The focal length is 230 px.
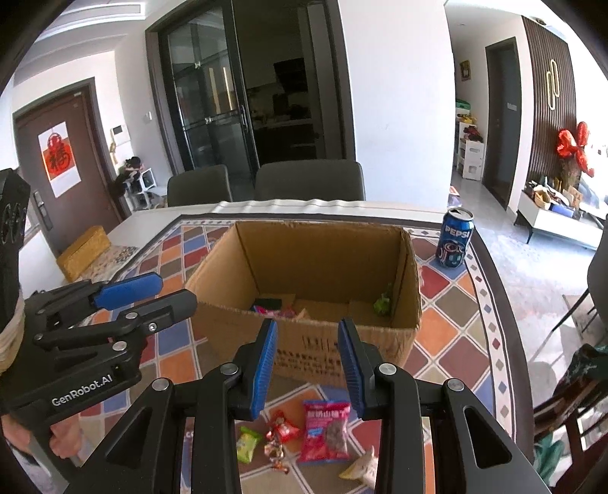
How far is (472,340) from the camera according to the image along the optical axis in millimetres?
275

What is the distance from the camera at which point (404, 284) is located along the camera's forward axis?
0.252 meters

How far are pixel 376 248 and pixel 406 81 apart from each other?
120.8 cm

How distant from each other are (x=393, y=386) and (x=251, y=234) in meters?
0.287

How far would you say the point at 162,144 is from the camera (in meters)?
1.557

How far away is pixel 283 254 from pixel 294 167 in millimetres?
491

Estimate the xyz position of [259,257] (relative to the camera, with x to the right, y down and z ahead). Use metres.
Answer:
(-0.071, -0.006, 0.347)

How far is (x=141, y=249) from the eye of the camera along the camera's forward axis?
0.635m

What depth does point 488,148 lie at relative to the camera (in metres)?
2.205

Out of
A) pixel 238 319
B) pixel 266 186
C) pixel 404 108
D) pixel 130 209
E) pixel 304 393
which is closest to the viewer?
pixel 238 319

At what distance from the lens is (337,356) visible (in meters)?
0.199

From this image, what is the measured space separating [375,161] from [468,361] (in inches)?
49.27

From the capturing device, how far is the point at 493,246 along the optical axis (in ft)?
4.974

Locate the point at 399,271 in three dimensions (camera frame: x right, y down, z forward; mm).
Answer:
(116, 12, 279)

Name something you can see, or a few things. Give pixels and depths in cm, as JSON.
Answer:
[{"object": "worktop", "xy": [456, 323], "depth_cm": 30.6}]

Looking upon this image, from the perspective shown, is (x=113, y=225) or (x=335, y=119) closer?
(x=335, y=119)

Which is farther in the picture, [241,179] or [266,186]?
[241,179]

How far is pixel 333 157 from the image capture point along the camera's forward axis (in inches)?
59.76
